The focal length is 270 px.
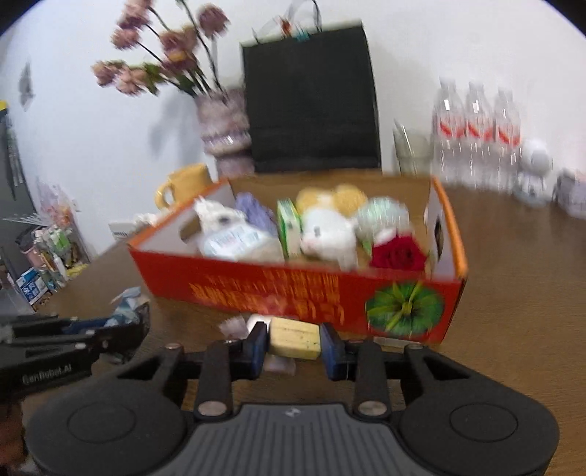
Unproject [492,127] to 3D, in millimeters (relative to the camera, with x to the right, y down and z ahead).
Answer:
(383, -263, 374)

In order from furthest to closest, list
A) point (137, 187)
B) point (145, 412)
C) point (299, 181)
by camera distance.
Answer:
point (137, 187) → point (299, 181) → point (145, 412)

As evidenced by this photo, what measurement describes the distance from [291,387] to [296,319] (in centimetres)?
6.2

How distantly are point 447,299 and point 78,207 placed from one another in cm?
177.0

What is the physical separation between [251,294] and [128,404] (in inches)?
7.24

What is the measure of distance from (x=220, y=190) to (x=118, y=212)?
3.081 ft

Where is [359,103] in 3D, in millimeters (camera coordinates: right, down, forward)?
(114, -279, 406)

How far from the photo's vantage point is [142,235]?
0.958 feet

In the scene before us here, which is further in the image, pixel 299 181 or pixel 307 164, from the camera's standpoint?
pixel 307 164

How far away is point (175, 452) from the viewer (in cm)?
3.9

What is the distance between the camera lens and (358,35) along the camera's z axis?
0.33 m

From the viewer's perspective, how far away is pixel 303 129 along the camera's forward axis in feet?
1.56

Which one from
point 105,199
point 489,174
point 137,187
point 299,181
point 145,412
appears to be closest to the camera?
point 145,412

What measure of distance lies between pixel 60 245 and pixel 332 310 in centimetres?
176.0

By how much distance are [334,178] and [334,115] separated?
158 mm

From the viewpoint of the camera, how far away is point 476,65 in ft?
1.13

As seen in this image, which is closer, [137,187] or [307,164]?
[307,164]

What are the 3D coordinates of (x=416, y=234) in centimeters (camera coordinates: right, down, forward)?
(16.6, -3.9, 34.0)

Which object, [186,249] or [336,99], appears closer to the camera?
[186,249]

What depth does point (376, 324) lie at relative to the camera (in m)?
0.20

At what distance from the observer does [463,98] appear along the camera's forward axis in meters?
0.39

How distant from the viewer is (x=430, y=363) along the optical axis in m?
0.08

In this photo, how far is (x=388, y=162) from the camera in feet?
1.82
